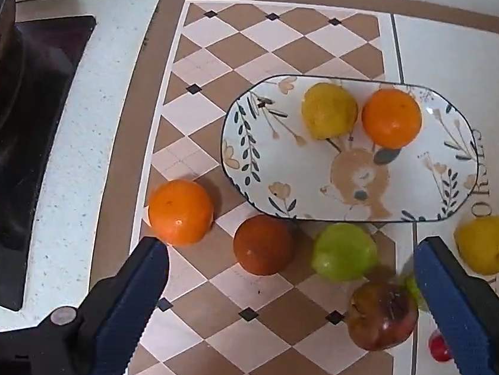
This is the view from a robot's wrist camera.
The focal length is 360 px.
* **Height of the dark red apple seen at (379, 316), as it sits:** 2.4 inches
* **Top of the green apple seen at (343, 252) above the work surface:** 1.9 inches
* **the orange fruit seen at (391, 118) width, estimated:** 2.5 inches
